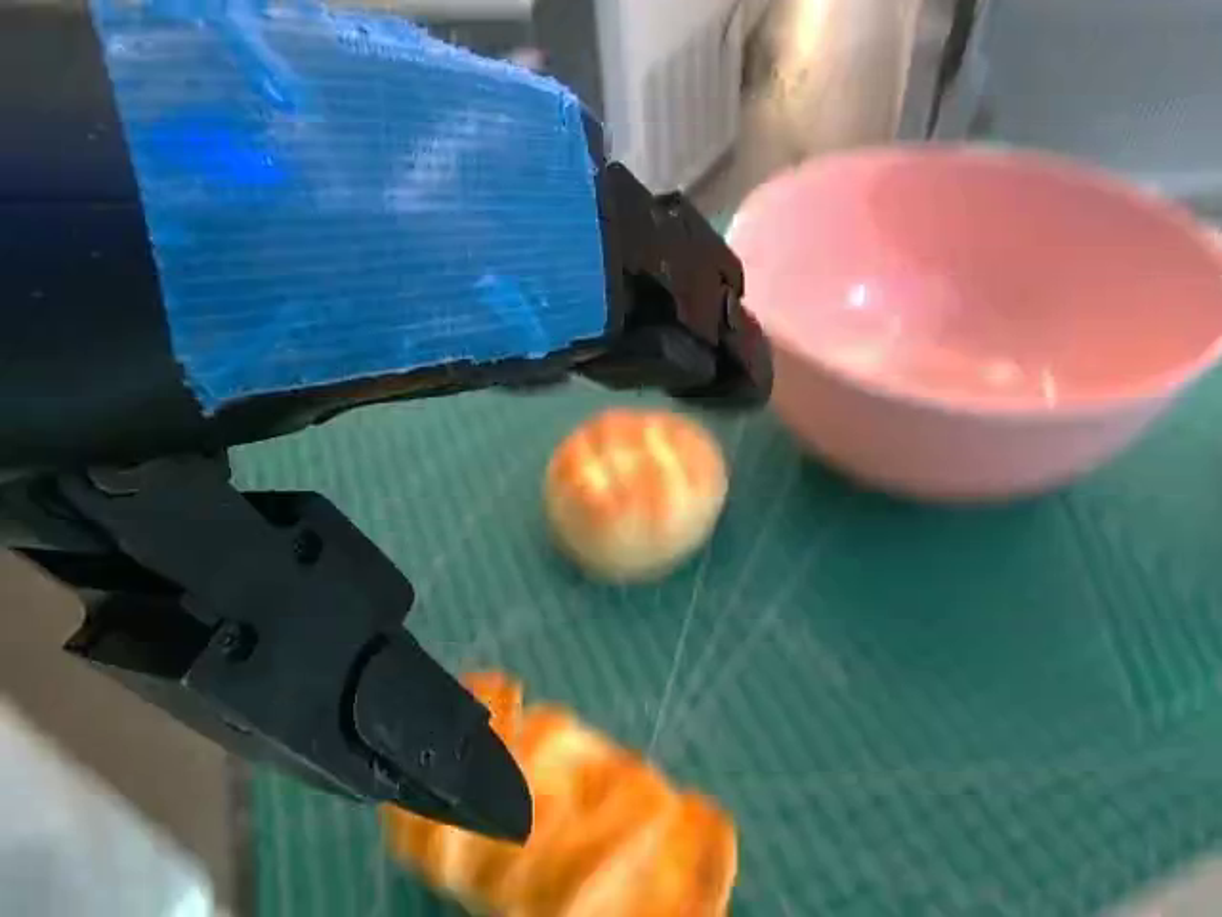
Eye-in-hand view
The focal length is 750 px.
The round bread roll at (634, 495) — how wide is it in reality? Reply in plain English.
Just about 75 millimeters.
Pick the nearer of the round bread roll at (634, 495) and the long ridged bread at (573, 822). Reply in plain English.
The long ridged bread, by the look of it.
